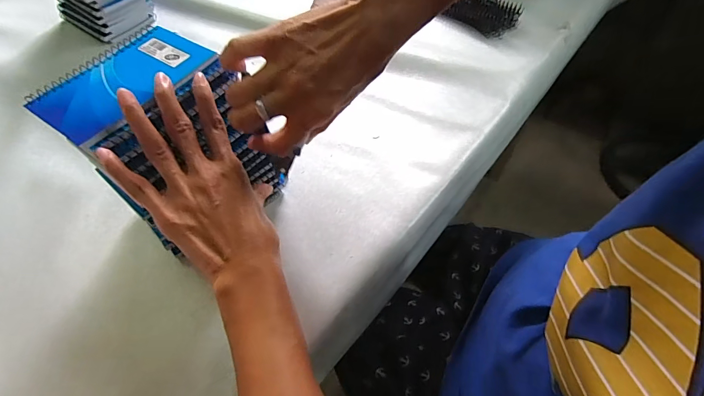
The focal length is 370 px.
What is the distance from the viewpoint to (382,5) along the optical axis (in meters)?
0.250

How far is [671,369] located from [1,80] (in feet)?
2.703

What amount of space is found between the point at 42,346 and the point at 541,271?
18.93 inches

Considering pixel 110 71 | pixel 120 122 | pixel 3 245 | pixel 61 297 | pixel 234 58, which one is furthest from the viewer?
pixel 3 245

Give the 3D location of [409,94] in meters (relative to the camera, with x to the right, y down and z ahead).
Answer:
(0.079, -0.141, 0.498)

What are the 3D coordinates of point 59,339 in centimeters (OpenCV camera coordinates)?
(-26.0, 12.6, 32.5)

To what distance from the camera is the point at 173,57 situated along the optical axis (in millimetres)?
320

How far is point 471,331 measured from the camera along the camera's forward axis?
1.386ft

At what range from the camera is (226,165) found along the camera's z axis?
11.52 inches

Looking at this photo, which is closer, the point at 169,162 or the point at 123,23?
the point at 169,162

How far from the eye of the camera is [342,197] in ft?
1.331

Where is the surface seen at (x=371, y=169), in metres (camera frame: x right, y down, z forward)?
(0.023, -0.034, 0.428)

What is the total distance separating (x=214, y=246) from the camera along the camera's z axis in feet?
0.883

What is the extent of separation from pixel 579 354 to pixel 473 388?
0.157m

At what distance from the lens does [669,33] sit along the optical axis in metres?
1.583

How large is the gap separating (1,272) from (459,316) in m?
0.503

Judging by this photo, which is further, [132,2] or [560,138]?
[560,138]

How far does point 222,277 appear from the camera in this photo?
259 mm

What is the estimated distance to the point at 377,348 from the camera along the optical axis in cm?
44.1

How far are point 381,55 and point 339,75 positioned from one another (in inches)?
1.40

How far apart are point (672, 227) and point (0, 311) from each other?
0.536 m

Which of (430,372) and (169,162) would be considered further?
(430,372)

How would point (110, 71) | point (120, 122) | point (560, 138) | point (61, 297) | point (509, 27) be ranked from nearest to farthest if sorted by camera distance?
point (120, 122) < point (110, 71) < point (61, 297) < point (509, 27) < point (560, 138)
